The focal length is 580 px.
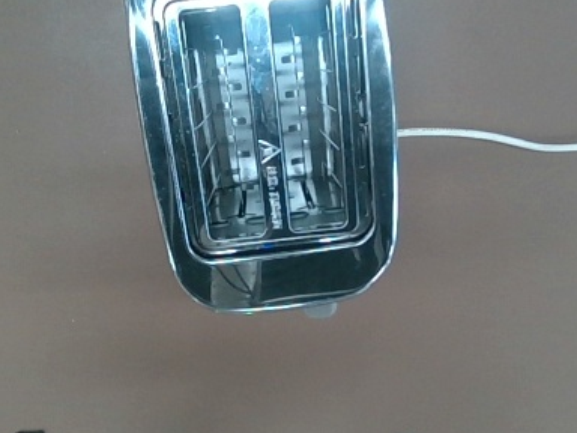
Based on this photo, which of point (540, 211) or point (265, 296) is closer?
point (265, 296)

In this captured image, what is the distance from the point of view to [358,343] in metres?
0.59

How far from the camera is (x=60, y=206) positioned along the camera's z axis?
0.54m

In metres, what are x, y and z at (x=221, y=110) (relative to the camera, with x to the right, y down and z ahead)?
(-0.053, -0.083, 0.460)

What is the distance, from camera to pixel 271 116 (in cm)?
35.4

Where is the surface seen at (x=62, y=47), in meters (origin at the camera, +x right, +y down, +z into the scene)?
(-0.197, -0.148, 0.502)

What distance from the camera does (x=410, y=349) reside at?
1.957ft

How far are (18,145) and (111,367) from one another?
0.24 meters

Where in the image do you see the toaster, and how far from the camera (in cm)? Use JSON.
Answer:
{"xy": [259, 99], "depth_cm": 35.2}

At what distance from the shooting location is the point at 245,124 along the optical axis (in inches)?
18.23

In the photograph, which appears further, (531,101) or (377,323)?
(377,323)

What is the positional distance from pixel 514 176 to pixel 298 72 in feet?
0.83

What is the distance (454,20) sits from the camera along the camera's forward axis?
1.694ft

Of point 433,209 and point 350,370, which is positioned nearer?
point 433,209

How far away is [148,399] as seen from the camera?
1.953 ft

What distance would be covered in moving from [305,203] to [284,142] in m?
0.06

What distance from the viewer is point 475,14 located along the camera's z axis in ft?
1.69

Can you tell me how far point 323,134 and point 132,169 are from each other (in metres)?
0.20
